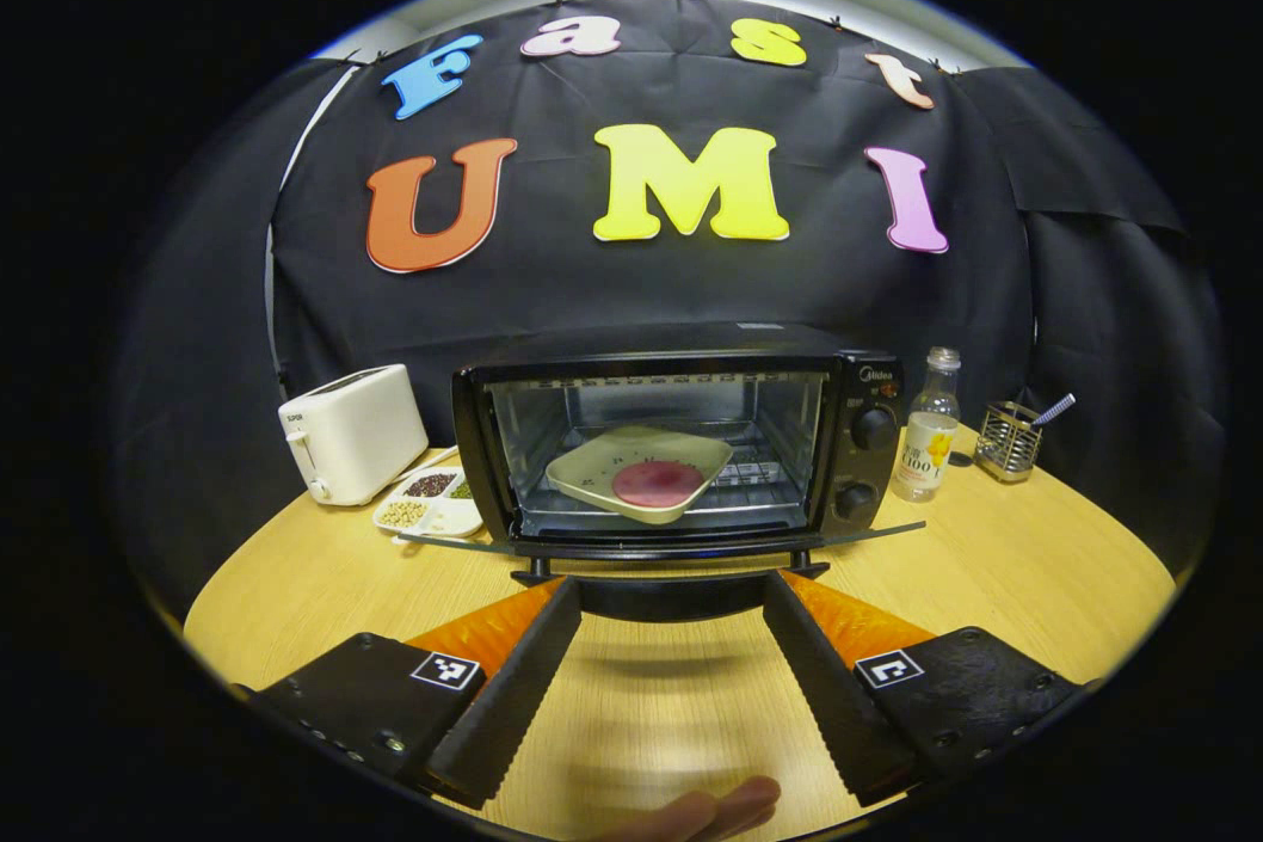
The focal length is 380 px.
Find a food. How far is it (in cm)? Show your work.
Pixel: (651, 485)
Edges: (612, 484), (701, 484)
Size in pixels = 701 - 612 = 89 px
Physical size: about 7.9 cm
Depth = focal length * physical size / size in pixels = 380 * 7.9 / 89 = 33.7 cm
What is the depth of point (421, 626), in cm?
22.2
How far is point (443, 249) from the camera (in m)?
0.518
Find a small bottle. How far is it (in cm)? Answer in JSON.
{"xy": [932, 413], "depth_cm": 34.2}
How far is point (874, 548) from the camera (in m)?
0.315
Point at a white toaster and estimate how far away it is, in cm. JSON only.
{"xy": [353, 428], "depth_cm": 36.3}
